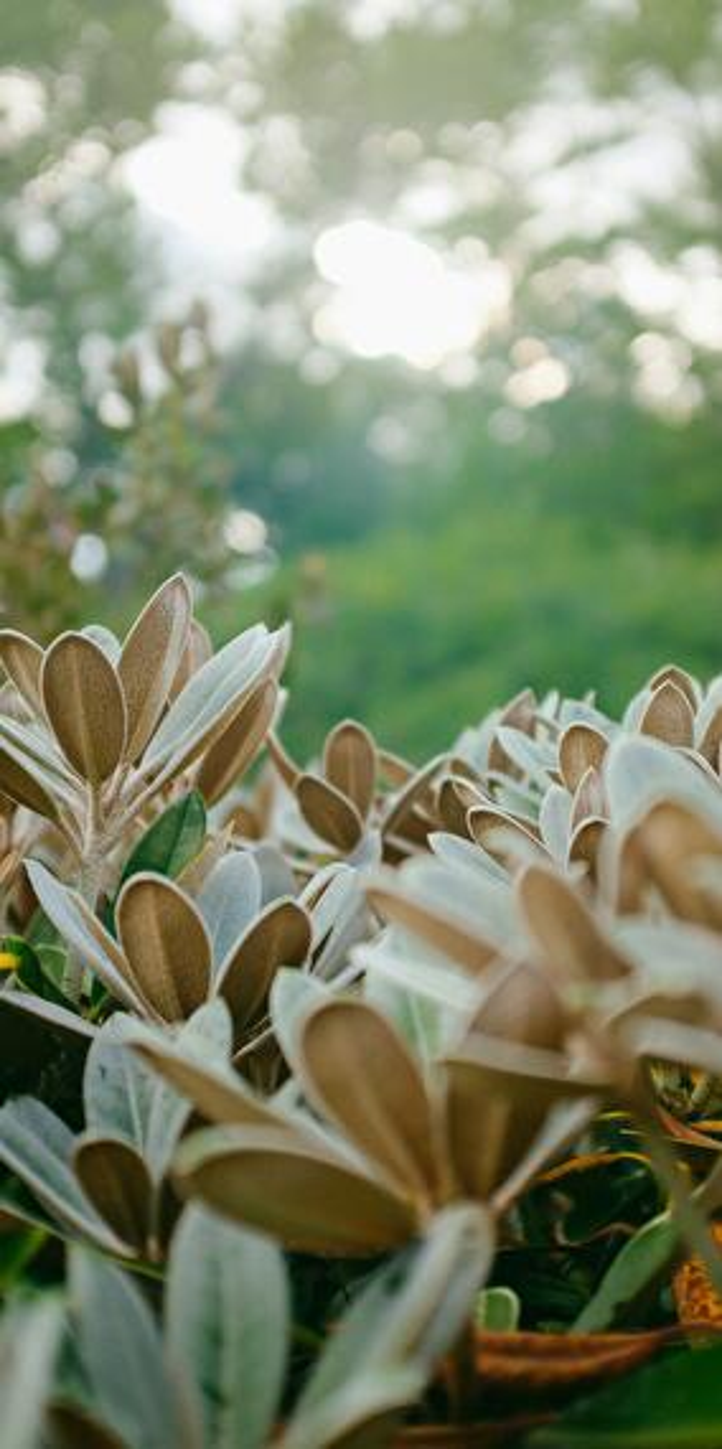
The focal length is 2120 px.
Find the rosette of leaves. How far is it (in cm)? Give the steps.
Position in the image: (364, 1132)
Edges: (186, 1142), (588, 1112)
Apparent size = sqrt((588 - 186)^2 + (1142 - 1112)^2) = 403 px
True size: about 11.5 cm
Distance = focal length * true size / apparent size = 2120 * 11.5 / 403 = 60.5 cm
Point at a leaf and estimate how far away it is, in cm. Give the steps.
Position in the image: (293, 1190)
Edges: (179, 1152), (413, 1234)
Apparent size = sqrt((413 - 179)^2 + (1234 - 1152)^2) = 248 px
True size: about 6.9 cm
Distance = focal length * true size / apparent size = 2120 * 6.9 / 248 = 59.0 cm
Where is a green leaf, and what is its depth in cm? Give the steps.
Position in the image: (631, 1274)
Edges: (585, 1330), (672, 1224)
Apparent size = sqrt((672 - 585)^2 + (1330 - 1224)^2) = 137 px
True size: about 4.4 cm
Distance = focal length * true size / apparent size = 2120 * 4.4 / 137 = 68.1 cm
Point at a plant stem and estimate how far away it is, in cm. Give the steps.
Position in the image: (87, 888)
Edges: (74, 1005), (97, 789)
Apparent size = sqrt((97 - 74)^2 + (1005 - 789)^2) = 217 px
True size: about 9.0 cm
Distance = focal length * true size / apparent size = 2120 * 9.0 / 217 = 87.9 cm
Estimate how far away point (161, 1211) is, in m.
0.681
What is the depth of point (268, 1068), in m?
0.797
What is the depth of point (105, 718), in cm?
84.5
